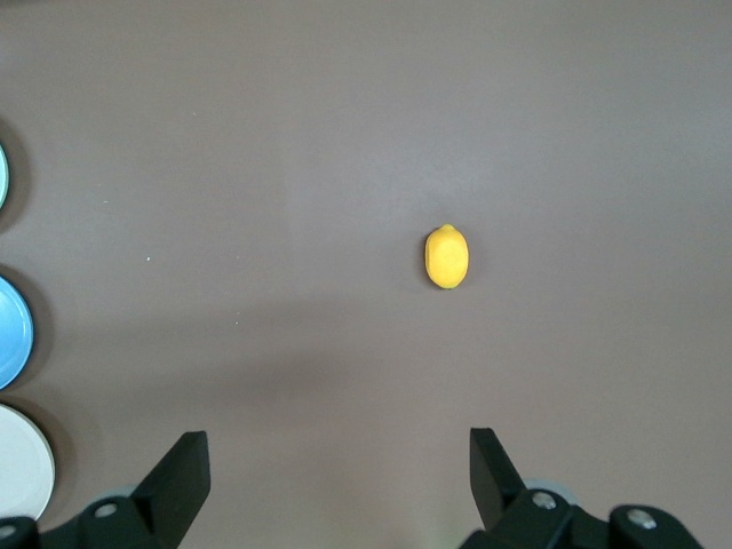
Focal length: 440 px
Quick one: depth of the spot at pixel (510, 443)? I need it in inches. 27.3 in
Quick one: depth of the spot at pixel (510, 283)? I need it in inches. 26.3 in
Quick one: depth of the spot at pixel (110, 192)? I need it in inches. 25.0 in
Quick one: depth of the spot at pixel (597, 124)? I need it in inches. 25.4 in
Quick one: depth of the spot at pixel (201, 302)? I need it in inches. 25.8 in
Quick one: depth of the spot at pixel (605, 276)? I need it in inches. 26.4 in
